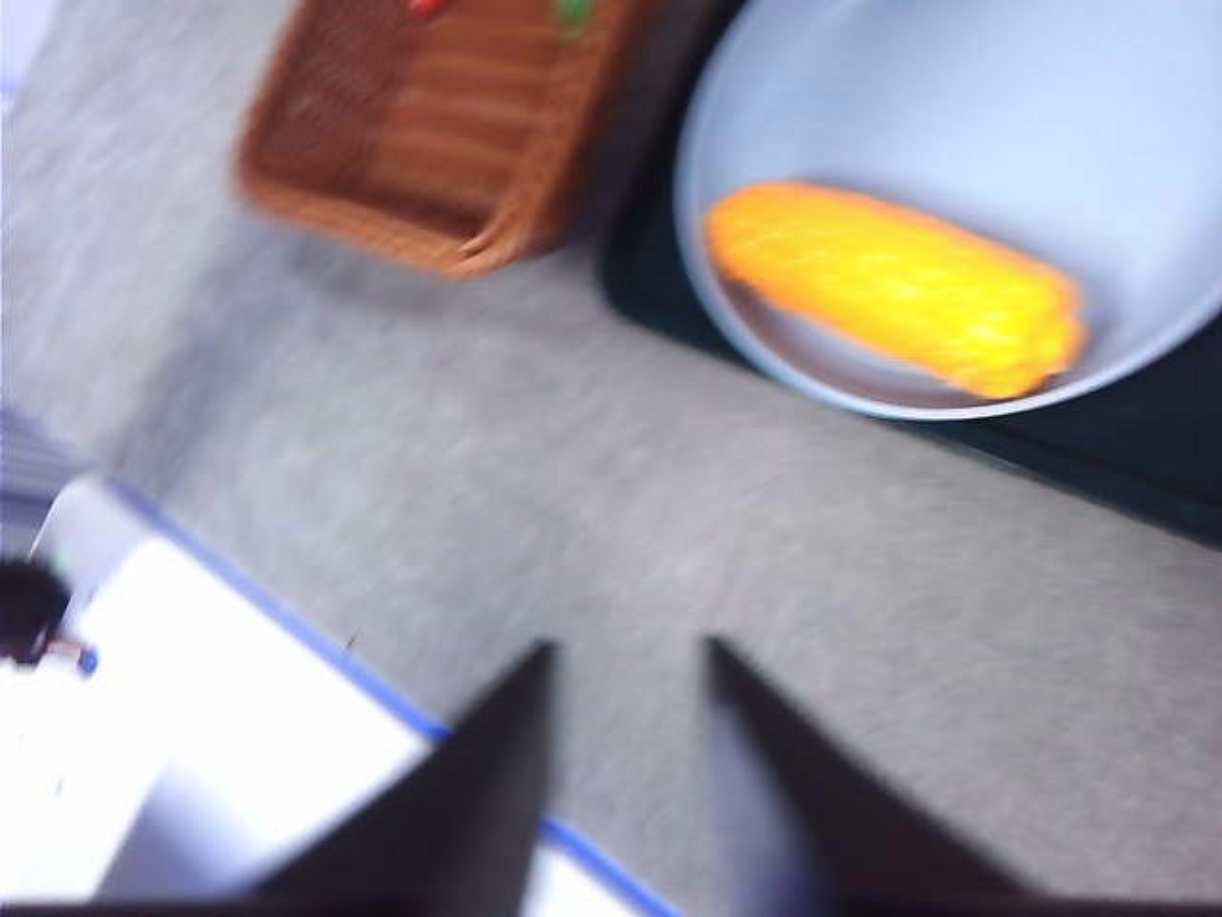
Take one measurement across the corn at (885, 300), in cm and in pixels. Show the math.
Actual span ≈ 4.6 cm
Endpoints: (867, 350), (919, 213)
Span in pixels = √((919 - 867)² + (350 - 213)²) = 147 px
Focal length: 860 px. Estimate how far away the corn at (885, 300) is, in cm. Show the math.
Depth = focal length × actual span / span in pixels = 860 × 4.6 / 147 = 26.9 cm
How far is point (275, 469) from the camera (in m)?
0.449
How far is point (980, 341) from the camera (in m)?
0.254
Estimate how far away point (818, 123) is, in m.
0.335
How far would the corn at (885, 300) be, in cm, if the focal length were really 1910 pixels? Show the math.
Depth = focal length × actual span / span in pixels = 1910 × 4.6 / 147 = 59.8 cm
